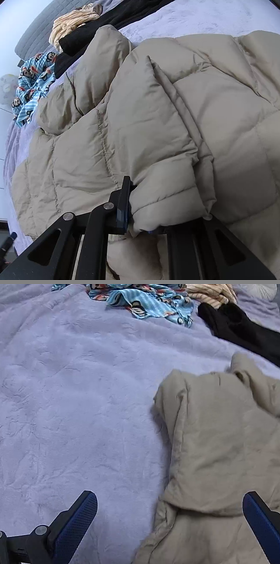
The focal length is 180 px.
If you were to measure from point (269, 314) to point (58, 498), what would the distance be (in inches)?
54.97

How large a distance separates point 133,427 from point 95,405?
0.197 feet

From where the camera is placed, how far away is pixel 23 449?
0.185 meters

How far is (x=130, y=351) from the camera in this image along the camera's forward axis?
30.6 centimetres

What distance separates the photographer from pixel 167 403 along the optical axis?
0.698 feet

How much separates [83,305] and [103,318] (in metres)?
0.116

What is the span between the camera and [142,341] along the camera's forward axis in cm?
32.7

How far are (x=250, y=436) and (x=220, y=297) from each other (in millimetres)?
727

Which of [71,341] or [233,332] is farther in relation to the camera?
[233,332]

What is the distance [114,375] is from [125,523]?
0.209 metres

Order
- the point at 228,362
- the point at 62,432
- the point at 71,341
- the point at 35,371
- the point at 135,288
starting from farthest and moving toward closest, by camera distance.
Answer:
the point at 135,288
the point at 228,362
the point at 71,341
the point at 35,371
the point at 62,432

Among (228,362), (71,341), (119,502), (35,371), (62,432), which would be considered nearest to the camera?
(119,502)

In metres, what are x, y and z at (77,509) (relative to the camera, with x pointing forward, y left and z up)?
(0.089, 0.037, -0.047)

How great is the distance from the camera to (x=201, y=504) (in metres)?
0.156

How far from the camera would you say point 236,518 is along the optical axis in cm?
16.7

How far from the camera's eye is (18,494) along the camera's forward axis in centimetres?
15.7

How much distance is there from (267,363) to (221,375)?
1.017 feet

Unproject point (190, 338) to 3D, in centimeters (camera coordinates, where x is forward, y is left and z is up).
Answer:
(35.9, -10.4, 19.5)

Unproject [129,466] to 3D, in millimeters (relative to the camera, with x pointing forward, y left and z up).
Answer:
(203, 13, -49)

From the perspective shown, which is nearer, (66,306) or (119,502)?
(119,502)

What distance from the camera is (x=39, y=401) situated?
225 mm

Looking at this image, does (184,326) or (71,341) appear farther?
(184,326)

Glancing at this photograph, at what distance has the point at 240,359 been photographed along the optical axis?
0.983 ft
